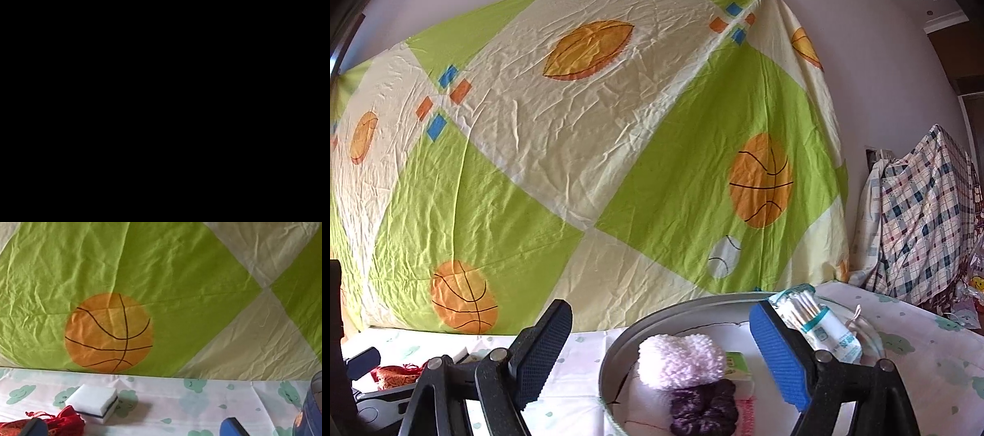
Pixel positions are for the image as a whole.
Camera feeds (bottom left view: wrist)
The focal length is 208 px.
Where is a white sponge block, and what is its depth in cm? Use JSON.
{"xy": [93, 401], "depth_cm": 26.5}
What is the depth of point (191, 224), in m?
0.229
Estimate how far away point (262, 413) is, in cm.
25.2
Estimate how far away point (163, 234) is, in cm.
24.2
